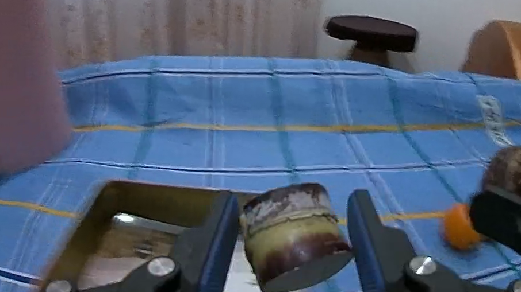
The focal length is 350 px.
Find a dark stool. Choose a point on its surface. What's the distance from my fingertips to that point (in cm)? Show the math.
Where the fingertips would meet: at (291, 202), depth: about 13.1 cm
Dark stool: at (377, 38), depth: about 207.3 cm
Forward = object depth - fingertip depth = 207.3 - 13.1 = 194.2 cm
Right of the fingertips: about 52.0 cm
Down from the fingertips: about -47.9 cm
Total distance = sqrt(forward^2 + right^2 + down^2) = sqrt(194.2^2 + 52.0^2 + (-47.9)^2) = 206.7 cm
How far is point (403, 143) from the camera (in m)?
0.410
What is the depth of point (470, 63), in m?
1.977
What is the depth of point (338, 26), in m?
2.119
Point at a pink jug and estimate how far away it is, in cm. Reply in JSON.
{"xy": [10, 90], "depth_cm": 26.7}
